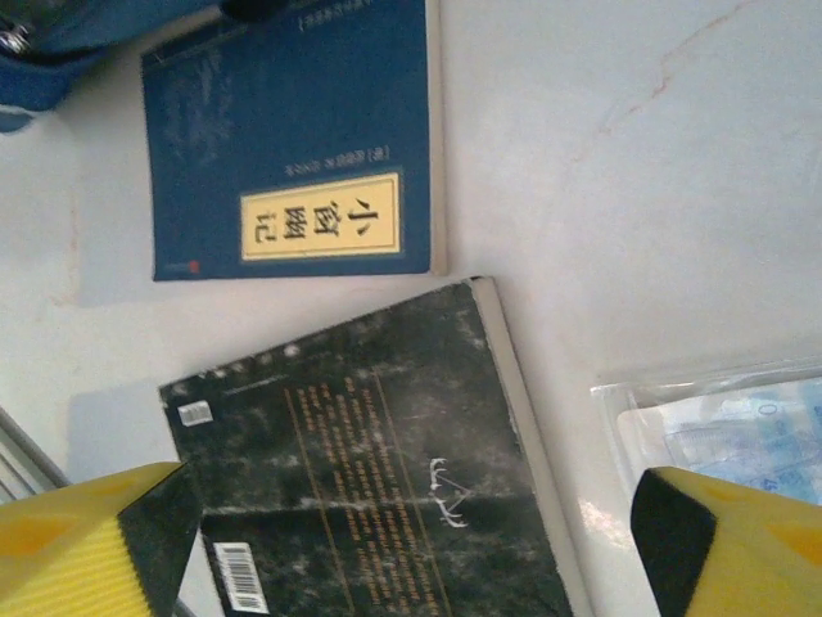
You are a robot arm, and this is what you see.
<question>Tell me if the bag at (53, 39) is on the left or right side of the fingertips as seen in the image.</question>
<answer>left</answer>
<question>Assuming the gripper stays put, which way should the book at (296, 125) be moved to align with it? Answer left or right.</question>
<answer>right</answer>
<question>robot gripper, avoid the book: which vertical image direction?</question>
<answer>down</answer>
